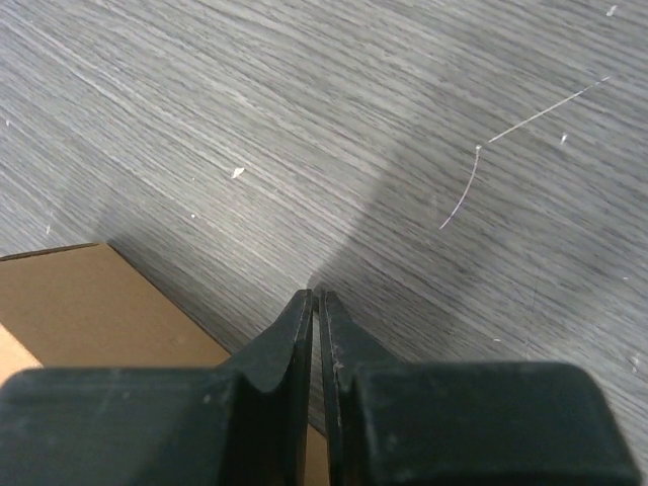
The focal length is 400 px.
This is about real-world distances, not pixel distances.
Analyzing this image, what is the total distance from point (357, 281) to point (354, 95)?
0.215 feet

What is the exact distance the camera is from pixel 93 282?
0.155 m

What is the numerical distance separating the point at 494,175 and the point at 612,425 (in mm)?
107

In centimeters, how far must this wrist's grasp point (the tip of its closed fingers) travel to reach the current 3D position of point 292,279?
1.1

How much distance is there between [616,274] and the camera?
11.9 centimetres

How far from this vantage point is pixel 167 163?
0.166 meters

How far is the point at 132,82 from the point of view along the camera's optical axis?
0.165m

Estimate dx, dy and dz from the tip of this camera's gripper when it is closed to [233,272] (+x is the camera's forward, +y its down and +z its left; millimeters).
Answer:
(14, -7, 33)

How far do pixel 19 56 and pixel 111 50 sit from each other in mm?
55

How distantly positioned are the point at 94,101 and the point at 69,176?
0.038 meters

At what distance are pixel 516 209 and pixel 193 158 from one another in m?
0.121

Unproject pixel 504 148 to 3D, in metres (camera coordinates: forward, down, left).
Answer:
(0.123, -0.031, -0.058)

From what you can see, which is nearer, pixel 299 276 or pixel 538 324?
pixel 538 324

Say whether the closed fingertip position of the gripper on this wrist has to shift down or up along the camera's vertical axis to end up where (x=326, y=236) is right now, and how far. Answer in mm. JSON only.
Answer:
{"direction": "up", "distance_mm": 22}

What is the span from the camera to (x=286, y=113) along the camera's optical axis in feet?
0.476

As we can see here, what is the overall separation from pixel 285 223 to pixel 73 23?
129mm

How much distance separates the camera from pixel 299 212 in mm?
150

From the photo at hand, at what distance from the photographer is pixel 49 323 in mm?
127

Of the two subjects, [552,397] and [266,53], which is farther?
[266,53]

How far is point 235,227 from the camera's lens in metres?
0.160

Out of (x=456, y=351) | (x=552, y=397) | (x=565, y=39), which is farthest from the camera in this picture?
(x=456, y=351)

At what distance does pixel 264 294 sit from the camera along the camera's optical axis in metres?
0.160

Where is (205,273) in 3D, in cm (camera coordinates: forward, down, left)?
(16.8, 1.1, 4.8)

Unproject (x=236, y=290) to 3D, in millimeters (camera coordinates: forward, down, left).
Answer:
(165, 18, 34)

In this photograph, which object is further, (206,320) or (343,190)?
(206,320)

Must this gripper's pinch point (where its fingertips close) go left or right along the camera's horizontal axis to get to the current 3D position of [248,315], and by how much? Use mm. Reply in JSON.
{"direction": "left", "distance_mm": 27}

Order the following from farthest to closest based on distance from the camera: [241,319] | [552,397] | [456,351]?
[241,319]
[456,351]
[552,397]
